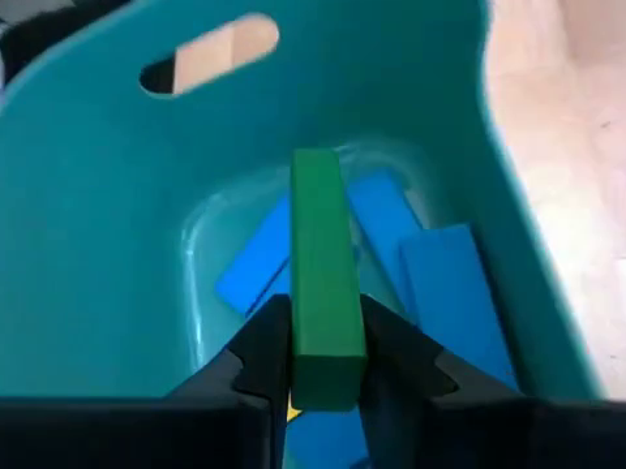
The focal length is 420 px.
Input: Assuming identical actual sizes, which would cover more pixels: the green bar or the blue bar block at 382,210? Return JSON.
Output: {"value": "the green bar"}
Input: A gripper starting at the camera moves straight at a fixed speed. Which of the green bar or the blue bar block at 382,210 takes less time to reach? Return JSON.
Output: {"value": "the green bar"}
